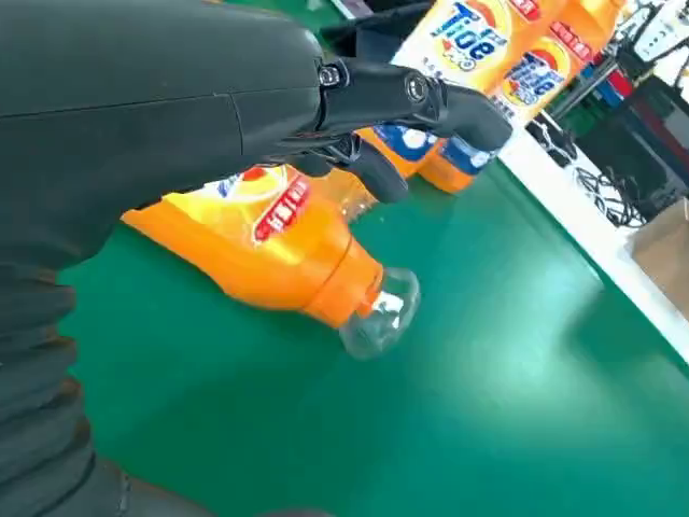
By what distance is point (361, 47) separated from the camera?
540 millimetres

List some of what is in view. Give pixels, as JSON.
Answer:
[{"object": "orange bottle", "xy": [270, 242]}, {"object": "green table", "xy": [529, 397]}]

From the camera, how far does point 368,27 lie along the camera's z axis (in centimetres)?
53.8

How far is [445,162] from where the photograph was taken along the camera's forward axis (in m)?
0.464

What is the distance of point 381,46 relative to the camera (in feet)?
1.812
